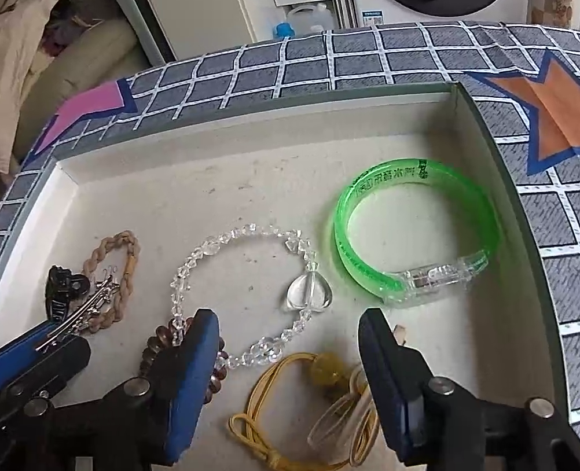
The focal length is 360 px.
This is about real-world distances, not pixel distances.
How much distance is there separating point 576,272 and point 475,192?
66 millimetres

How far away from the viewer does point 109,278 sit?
0.608ft

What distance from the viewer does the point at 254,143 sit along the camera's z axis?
0.694ft

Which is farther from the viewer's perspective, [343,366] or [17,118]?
[17,118]

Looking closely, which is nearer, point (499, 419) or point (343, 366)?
point (499, 419)

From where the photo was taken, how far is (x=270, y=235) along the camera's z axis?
17.8 cm

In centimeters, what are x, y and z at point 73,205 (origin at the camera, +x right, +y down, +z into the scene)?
(-16.8, -2.3, 24.0)

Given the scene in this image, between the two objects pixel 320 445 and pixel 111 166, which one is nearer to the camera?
pixel 320 445

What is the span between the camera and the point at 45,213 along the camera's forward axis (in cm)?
22.1

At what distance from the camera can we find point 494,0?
2.616 feet

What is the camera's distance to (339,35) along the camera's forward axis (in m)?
0.28

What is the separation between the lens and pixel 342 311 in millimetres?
147

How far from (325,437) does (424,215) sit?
10.9cm

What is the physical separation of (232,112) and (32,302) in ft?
0.61

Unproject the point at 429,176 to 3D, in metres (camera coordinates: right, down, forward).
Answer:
(0.070, -0.029, 0.169)

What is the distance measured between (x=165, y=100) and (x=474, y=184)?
0.27 metres

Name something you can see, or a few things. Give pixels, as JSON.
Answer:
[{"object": "tray", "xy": [239, 106]}]

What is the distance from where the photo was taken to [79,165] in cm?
23.4
